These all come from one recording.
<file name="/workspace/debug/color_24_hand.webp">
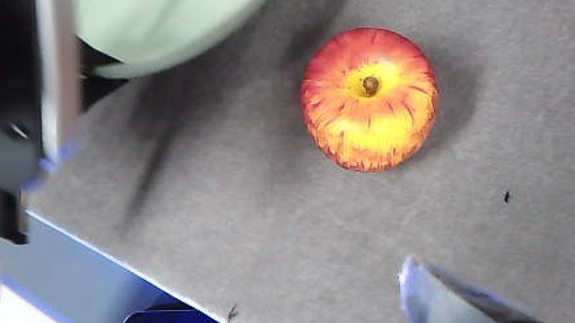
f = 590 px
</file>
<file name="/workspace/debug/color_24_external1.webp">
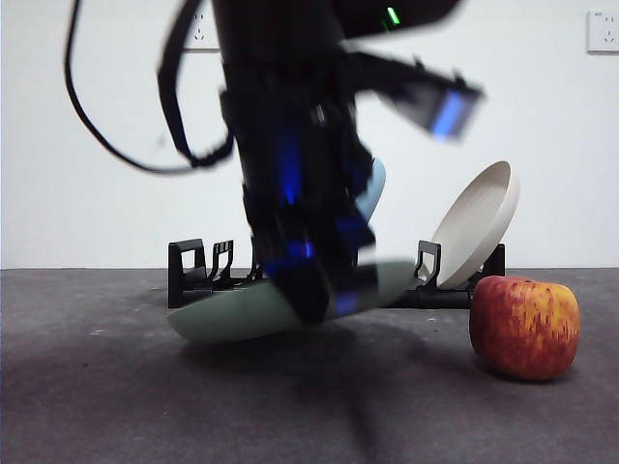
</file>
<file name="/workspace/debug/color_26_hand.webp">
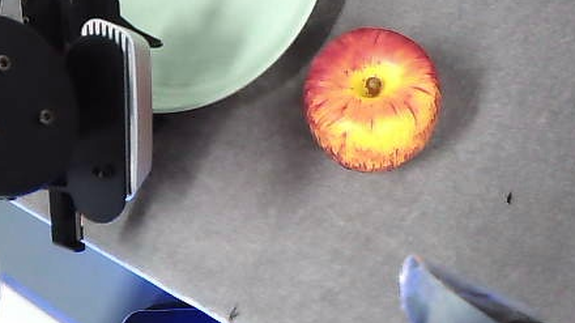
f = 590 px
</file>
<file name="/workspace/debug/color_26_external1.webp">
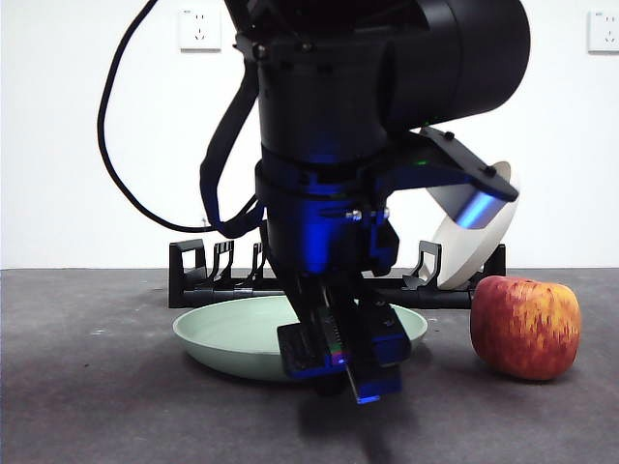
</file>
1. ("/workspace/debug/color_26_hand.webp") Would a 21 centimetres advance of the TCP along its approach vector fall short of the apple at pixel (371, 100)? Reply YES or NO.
NO
